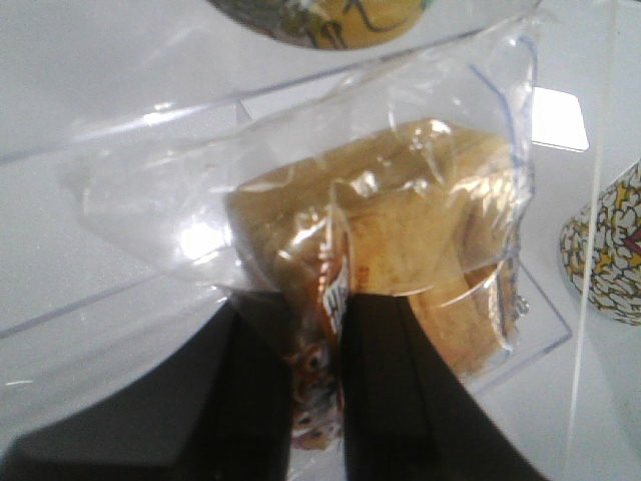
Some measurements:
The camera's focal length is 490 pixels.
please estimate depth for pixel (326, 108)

35.4 cm.

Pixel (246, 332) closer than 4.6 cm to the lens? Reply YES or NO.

NO.

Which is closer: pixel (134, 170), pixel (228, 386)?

Pixel (228, 386).

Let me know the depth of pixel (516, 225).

14.8 cm.

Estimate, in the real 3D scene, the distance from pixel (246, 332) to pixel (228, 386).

1.8 cm.

